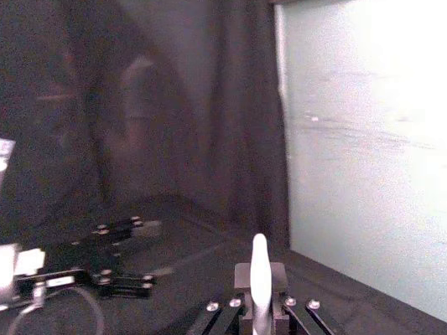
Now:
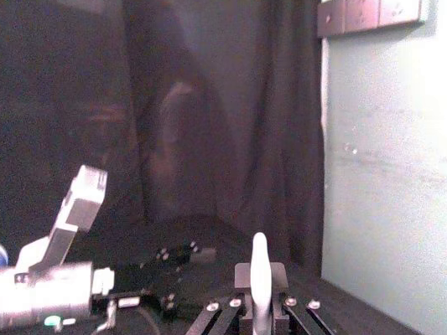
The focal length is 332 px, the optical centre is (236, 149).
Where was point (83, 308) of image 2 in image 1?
[4, 292]
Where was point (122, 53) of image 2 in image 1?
[60, 26]
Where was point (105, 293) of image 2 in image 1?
[30, 274]
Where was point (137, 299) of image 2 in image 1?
[70, 278]
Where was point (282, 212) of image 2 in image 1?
[247, 186]
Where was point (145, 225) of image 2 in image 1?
[104, 210]
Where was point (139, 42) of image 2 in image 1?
[78, 14]
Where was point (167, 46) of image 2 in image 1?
[110, 18]
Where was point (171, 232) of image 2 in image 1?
[131, 214]
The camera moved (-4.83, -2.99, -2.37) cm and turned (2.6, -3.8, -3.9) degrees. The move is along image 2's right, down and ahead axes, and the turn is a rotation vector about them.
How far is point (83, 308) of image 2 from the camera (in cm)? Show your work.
Same point in image 1: (4, 292)
Lens distortion: small
Without the rotation = (4, 292) rotated by (-2.6, 3.8, 3.9) degrees = (22, 288)
Disparity in x = 22 - 83 = -61 px
Pixels from centre = 22 - 236 = -214 px
Depth = (focal length * move right - pixels from centre * move ahead) / disparity = (332 * (-4.83) - (-214) * (-2.37)) / (-61) = (-1603.56 - 507.18) / (-61) = -2110.74 / (-61) = 34.6 cm
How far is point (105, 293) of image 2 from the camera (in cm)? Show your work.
Same point in image 1: (30, 274)
Lens distortion: small
Without the rotation = (30, 274) rotated by (-2.6, 3.8, 3.9) degrees = (48, 273)
Disparity in x = 48 - 105 = -57 px
Pixels from centre = 48 - 236 = -188 px
Depth = (focal length * move right - pixels from centre * move ahead) / disparity = (332 * (-4.83) - (-188) * (-2.37)) / (-57) = (-1603.56 - 445.56) / (-57) = -2049.12 / (-57) = 35.9 cm
